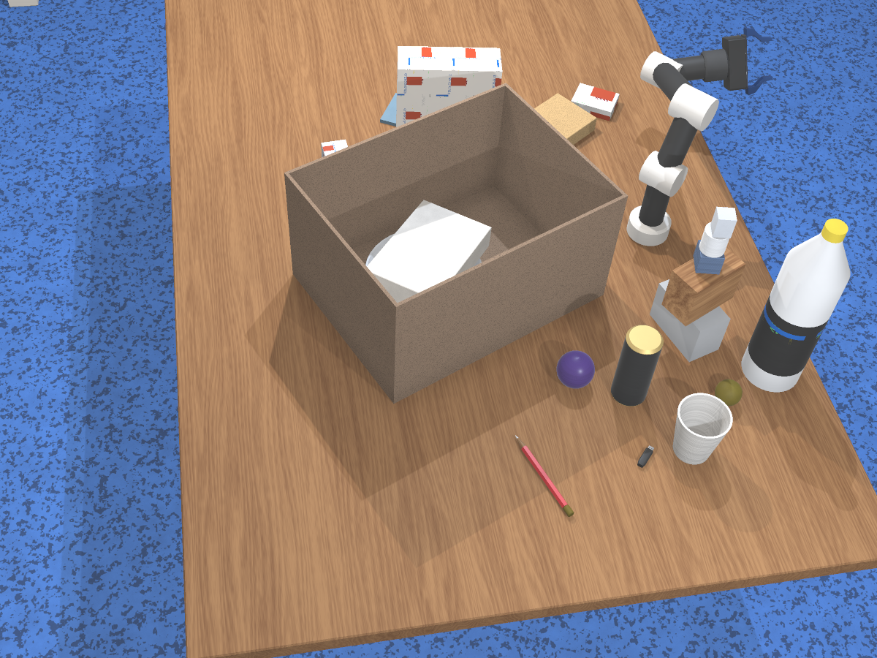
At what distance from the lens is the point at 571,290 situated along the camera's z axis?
5.529 ft

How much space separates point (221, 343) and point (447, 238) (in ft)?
1.253

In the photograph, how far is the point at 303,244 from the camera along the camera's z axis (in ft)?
5.405

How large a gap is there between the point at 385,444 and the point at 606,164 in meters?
0.713

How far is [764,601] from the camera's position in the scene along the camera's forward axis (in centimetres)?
224.9

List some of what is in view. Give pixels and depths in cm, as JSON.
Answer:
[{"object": "ball", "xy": [729, 392], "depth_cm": 160.3}]

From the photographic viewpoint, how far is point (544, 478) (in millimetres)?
1527

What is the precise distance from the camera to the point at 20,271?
2716 mm

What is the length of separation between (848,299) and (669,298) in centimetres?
135.2

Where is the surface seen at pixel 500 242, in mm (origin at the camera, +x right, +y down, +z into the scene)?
(104, -144, 1818)

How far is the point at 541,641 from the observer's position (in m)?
2.172

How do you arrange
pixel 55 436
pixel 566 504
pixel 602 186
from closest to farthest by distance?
1. pixel 566 504
2. pixel 602 186
3. pixel 55 436

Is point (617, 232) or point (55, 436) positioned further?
point (55, 436)

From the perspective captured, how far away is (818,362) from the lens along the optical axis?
104.41 inches

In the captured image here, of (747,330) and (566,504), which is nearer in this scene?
(566,504)

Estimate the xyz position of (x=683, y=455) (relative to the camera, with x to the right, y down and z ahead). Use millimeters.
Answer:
(348, 179, 1551)

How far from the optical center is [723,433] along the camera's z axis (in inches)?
58.89

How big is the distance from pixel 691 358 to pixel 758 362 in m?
0.103
